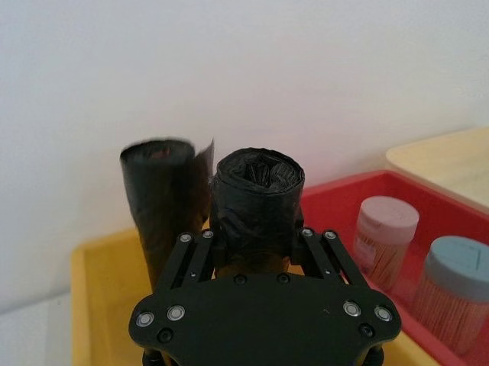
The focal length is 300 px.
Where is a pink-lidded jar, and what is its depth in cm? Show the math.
Position in the image: (387, 219)
Opposite edges: (368, 276), (394, 198)
Size in the image = √((394 − 368)² + (276 − 198)²) = 82 px
Real size ≈ 8.2 cm
Distance = focal length × real size ÷ size in the image = 300 × 8.2 ÷ 82 = 30.0 cm
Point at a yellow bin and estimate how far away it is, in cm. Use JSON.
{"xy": [109, 274], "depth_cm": 29.5}
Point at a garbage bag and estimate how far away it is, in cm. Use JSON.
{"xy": [165, 177], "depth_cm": 18.1}
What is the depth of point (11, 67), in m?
0.21
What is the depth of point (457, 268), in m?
0.21
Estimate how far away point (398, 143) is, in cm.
50.9
